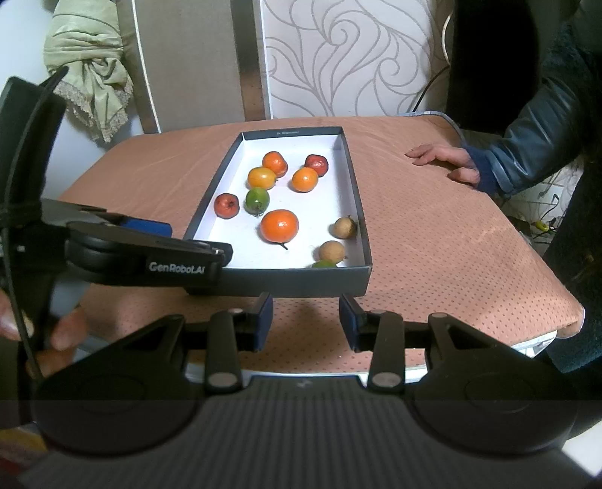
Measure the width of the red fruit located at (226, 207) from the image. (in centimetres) 3.1
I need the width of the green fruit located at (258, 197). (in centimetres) 2.9
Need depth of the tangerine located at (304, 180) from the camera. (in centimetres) 35.3
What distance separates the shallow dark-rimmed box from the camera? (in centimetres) 35.8
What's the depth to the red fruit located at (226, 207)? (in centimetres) 32.3
